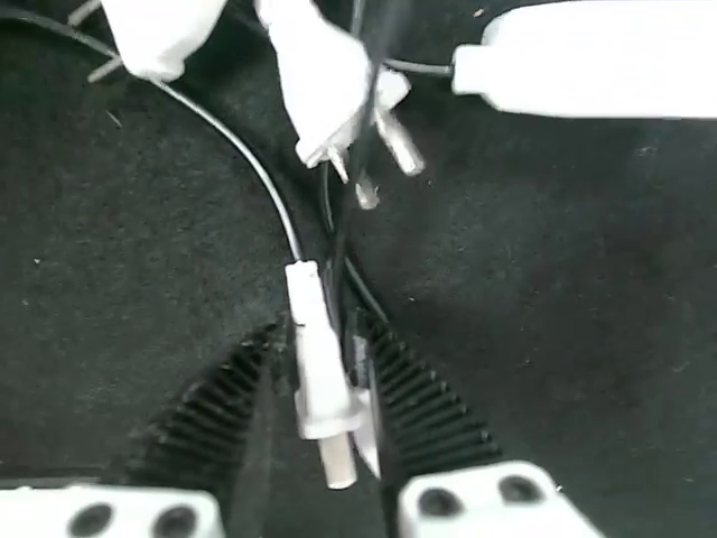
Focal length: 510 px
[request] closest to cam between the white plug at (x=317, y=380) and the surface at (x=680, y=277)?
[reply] the white plug at (x=317, y=380)
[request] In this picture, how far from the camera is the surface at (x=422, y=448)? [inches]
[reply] approximately 3.5 inches
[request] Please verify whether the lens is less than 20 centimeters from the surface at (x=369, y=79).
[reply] yep
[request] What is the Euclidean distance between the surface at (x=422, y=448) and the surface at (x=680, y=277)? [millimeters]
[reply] approximately 108 millimeters
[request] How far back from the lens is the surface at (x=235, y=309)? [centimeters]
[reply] approximately 14.3 centimeters
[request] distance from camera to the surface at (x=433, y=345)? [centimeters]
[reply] approximately 15.1 centimeters
